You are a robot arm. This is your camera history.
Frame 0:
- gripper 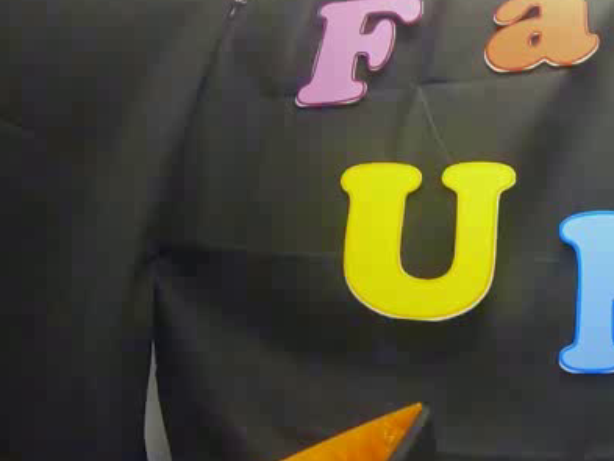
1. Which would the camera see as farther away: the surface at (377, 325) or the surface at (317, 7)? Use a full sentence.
Of the surface at (377, 325) and the surface at (317, 7), the camera is farther from the surface at (317, 7).
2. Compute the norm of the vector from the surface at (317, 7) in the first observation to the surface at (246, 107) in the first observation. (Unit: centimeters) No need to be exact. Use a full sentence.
The straight-line distance between the surface at (317, 7) in the first observation and the surface at (246, 107) in the first observation is 34 cm.
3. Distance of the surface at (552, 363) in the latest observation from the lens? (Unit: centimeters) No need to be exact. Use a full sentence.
The surface at (552, 363) in the latest observation sits 71 cm from the camera.
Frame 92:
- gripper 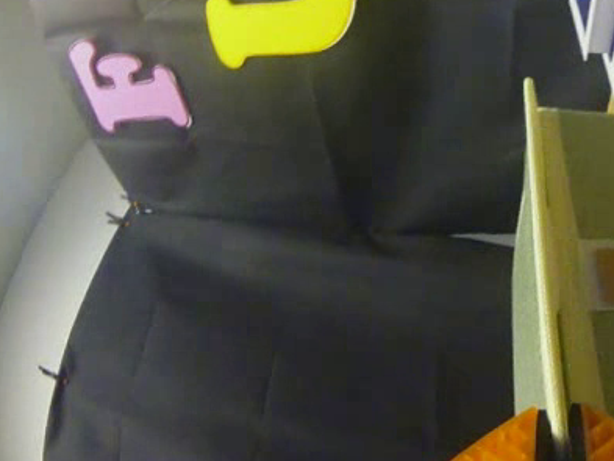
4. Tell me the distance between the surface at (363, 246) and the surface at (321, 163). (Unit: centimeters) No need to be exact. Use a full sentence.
Measured in 3D, the distance from the surface at (363, 246) to the surface at (321, 163) is 23 cm.
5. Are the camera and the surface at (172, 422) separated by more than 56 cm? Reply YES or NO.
YES
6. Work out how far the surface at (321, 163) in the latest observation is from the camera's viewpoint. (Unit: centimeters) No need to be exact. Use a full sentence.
From where the picture was taken, the surface at (321, 163) in the latest observation is about 109 cm away.
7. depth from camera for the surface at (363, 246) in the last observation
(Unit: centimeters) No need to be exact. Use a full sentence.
The surface at (363, 246) in the last observation lies at roughly 115 cm from the camera.
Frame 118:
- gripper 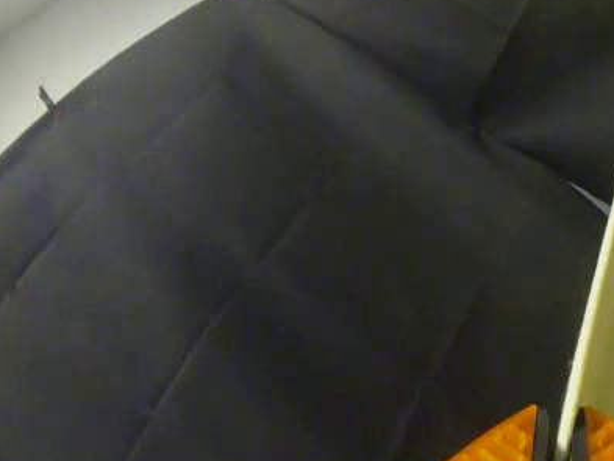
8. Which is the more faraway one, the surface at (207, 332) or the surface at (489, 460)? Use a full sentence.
Of the pair the surface at (207, 332) and the surface at (489, 460), the one farther out is the surface at (207, 332).
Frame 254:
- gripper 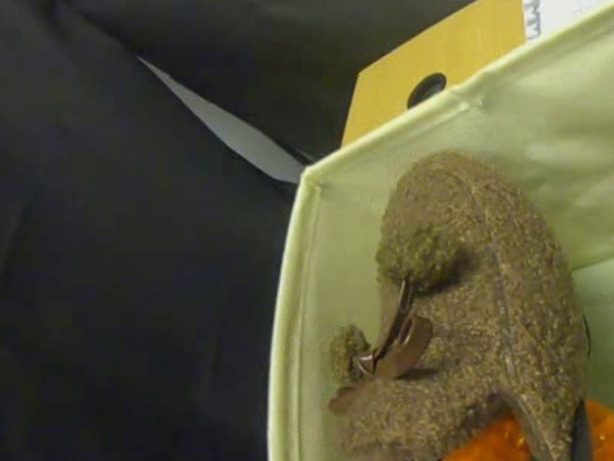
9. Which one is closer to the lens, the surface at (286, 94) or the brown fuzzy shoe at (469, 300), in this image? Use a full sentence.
For the surface at (286, 94) versus the brown fuzzy shoe at (469, 300), closer to the camera is the brown fuzzy shoe at (469, 300).
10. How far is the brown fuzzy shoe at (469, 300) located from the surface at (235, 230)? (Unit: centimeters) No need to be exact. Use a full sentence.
From the brown fuzzy shoe at (469, 300) to the surface at (235, 230) it is 75 cm.
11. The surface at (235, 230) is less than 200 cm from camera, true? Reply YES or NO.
YES
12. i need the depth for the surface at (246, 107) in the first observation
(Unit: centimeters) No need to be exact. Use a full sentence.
The camera is separated from the surface at (246, 107) in the first observation by 118 cm.
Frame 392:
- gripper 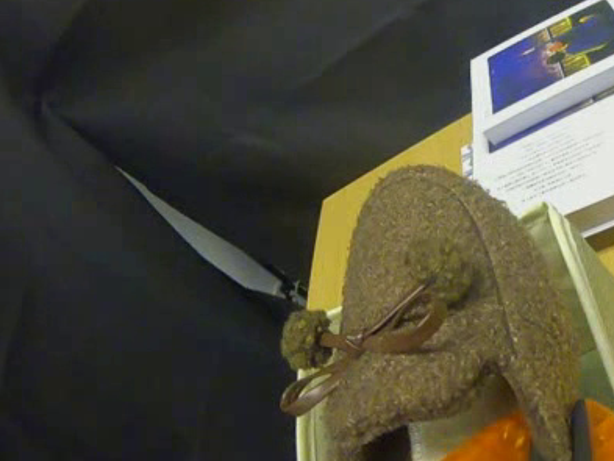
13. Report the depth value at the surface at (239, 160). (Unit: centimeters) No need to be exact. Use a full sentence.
The z-distance from the camera to the surface at (239, 160) is 91 cm.
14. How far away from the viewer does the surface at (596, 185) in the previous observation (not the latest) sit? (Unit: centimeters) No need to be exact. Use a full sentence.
The camera sees the surface at (596, 185) in the previous observation (not the latest) at a depth of 21 cm.
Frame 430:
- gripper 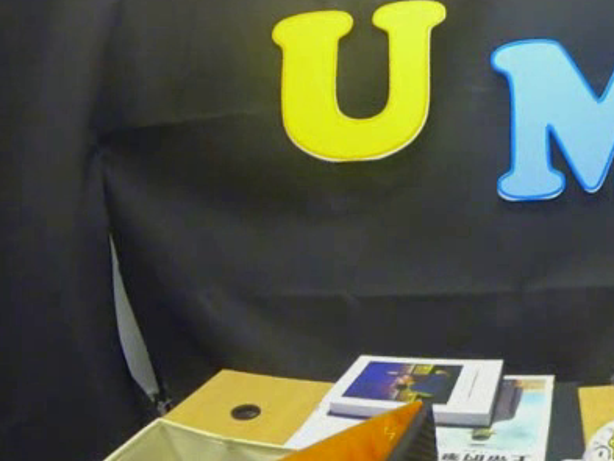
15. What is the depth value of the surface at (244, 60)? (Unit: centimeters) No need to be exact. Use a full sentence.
Seen from the camera, the surface at (244, 60) lies at a depth of 96 cm.
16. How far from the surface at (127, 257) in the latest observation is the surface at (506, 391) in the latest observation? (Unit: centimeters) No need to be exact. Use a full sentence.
A string stretched from the surface at (506, 391) in the latest observation to the surface at (127, 257) in the latest observation would measure 90 cm.
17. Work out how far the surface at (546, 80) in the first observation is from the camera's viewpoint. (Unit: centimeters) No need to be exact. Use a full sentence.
The estimated depth of the surface at (546, 80) in the first observation from the camera is 83 cm.
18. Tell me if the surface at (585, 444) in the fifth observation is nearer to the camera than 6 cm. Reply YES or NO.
NO
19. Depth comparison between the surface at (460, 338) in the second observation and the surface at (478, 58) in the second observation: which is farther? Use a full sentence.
Between the surface at (460, 338) in the second observation and the surface at (478, 58) in the second observation, the more distant from the lens is the surface at (460, 338) in the second observation.
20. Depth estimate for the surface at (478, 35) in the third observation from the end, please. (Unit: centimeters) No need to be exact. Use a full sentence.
The surface at (478, 35) in the third observation from the end has a depth from the camera of 52 cm.
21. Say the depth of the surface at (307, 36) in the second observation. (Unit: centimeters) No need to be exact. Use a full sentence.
The camera sees the surface at (307, 36) in the second observation at a depth of 85 cm.
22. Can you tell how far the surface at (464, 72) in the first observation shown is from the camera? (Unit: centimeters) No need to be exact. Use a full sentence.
Measured from the camera, the surface at (464, 72) in the first observation shown is 93 cm away.
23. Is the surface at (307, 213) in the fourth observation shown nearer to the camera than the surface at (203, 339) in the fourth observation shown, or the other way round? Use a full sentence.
Weighing the surface at (203, 339) in the fourth observation shown against the surface at (307, 213) in the fourth observation shown for camera distance, the nearer is the surface at (307, 213) in the fourth observation shown.
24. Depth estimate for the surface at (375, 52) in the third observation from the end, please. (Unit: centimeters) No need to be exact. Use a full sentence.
Measured from the camera, the surface at (375, 52) in the third observation from the end is 74 cm away.
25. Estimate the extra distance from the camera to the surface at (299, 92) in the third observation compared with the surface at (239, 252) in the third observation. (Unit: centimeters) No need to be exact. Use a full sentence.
The depth gap between the surface at (239, 252) in the third observation and the farther surface at (299, 92) in the third observation is 15 cm.
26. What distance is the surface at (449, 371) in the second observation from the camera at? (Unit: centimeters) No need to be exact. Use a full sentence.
The distance from the camera to the surface at (449, 371) in the second observation is 92 cm.
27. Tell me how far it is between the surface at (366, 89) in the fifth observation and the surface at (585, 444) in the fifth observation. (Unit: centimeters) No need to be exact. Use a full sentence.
Measured in 3D, the distance from the surface at (366, 89) in the fifth observation to the surface at (585, 444) in the fifth observation is 72 cm.
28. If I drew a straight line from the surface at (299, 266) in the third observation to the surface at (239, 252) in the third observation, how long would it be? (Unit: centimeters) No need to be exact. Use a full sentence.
distance from the surface at (299, 266) in the third observation to the surface at (239, 252) in the third observation is roughly 11 cm
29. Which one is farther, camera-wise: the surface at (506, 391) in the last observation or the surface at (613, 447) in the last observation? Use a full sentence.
Ranking the surface at (506, 391) in the last observation and the surface at (613, 447) in the last observation by depth, the farther comes out as the surface at (506, 391) in the last observation.
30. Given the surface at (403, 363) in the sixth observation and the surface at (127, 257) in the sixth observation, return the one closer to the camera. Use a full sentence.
Looking at the surface at (403, 363) in the sixth observation and the surface at (127, 257) in the sixth observation, the camera sits closer to the surface at (403, 363) in the sixth observation.
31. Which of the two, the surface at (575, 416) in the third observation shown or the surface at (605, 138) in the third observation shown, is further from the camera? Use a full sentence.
Looking at the surface at (575, 416) in the third observation shown and the surface at (605, 138) in the third observation shown, the one further back is the surface at (605, 138) in the third observation shown.
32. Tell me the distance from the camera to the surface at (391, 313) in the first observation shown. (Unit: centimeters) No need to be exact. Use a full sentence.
The surface at (391, 313) in the first observation shown sits 87 cm from the camera.
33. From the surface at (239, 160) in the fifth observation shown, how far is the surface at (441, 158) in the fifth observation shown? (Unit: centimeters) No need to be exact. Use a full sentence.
The straight-line distance between the surface at (239, 160) in the fifth observation shown and the surface at (441, 158) in the fifth observation shown is 39 cm.
